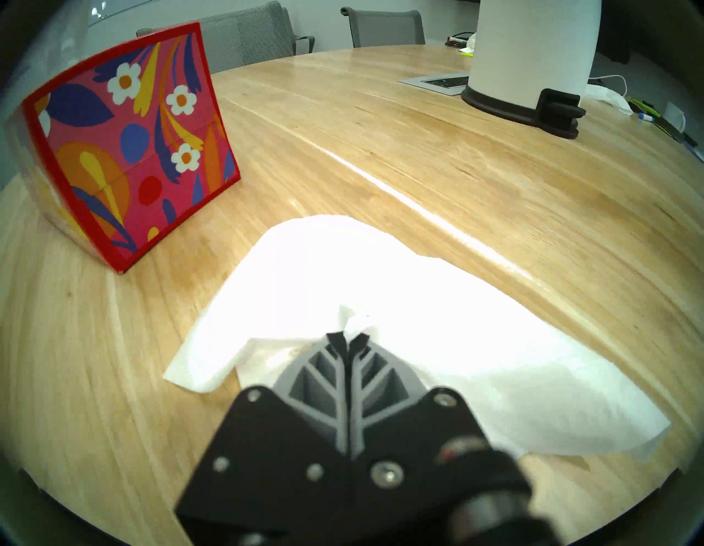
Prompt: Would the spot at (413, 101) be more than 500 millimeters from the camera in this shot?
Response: No

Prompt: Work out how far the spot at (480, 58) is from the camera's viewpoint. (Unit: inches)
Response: About 12.5 inches

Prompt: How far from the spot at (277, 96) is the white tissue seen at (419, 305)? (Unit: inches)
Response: About 16.5 inches

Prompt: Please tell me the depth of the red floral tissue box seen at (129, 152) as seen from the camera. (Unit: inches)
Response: About 5.1 inches

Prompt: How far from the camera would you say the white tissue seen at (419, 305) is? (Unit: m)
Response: About 0.129 meters

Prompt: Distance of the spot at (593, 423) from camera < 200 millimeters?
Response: Yes

